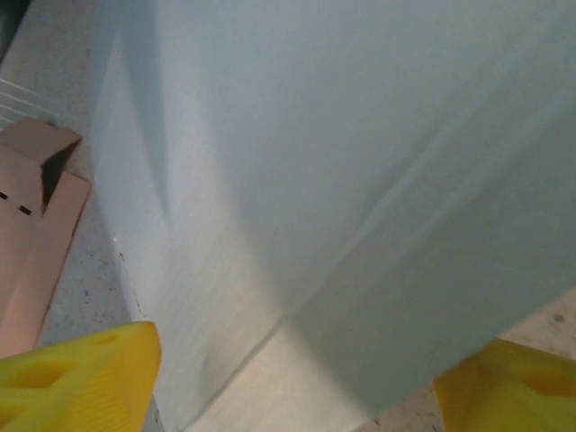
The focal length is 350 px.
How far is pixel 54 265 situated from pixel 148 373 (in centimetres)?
23.4

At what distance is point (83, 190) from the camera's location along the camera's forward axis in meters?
0.27

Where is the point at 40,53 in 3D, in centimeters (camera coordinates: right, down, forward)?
(-27.6, -18.0, 38.6)

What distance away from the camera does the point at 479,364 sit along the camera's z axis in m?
0.07

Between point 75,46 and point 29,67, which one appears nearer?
point 75,46

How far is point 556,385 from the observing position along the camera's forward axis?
0.07 m

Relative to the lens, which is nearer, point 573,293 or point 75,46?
point 573,293

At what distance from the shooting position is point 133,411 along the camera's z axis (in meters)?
0.08

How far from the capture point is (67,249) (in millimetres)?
268

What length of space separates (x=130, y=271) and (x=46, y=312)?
115 millimetres

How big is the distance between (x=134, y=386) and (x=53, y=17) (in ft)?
1.49

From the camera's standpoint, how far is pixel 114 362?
0.07m

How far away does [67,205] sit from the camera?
0.27 metres

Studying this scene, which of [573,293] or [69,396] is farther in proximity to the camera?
[573,293]

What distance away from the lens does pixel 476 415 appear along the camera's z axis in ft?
0.23

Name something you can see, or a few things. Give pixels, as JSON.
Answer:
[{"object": "white panel", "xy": [343, 180]}]

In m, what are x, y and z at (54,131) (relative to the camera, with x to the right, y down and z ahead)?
(-0.205, -0.074, 0.305)

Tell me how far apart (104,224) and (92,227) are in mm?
17
